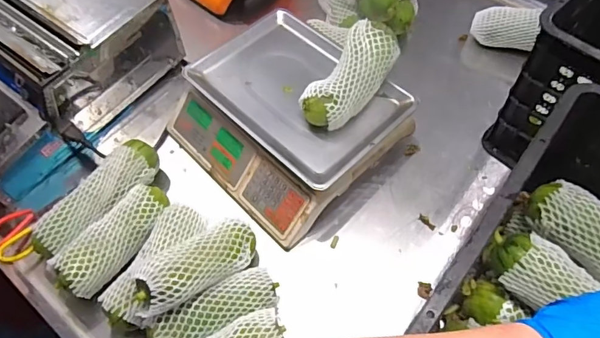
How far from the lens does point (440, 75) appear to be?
119.5cm

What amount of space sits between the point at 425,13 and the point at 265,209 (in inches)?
28.35

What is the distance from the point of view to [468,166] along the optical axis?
88.2 cm

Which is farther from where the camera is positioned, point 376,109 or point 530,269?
point 376,109

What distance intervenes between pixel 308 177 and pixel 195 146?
9.79 inches

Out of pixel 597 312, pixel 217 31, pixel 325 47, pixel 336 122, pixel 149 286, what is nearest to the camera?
pixel 597 312

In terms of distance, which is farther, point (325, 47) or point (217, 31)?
point (217, 31)

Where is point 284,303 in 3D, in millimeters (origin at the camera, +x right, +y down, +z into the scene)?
(-24, 205, 706)

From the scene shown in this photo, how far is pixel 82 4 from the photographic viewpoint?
81.2 cm

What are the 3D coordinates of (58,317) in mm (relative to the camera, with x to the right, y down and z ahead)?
(-369, 227, 700)

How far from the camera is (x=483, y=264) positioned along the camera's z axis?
27.55 inches

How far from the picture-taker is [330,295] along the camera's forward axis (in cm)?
70.2

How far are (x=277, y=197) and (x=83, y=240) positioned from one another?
296mm

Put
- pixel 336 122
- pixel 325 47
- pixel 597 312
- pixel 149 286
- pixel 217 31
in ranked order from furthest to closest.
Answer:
pixel 217 31 > pixel 325 47 > pixel 336 122 > pixel 149 286 > pixel 597 312

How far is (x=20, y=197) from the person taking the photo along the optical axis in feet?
2.596

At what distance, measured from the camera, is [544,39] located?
63.8 centimetres

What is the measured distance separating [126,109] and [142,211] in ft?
0.926

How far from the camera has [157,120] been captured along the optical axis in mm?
949

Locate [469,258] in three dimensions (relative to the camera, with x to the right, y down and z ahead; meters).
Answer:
(0.159, 0.084, 0.433)

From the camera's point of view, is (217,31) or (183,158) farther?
(217,31)

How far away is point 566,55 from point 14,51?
84.2 cm

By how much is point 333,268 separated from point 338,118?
0.238 metres

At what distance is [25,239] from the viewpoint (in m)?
0.757
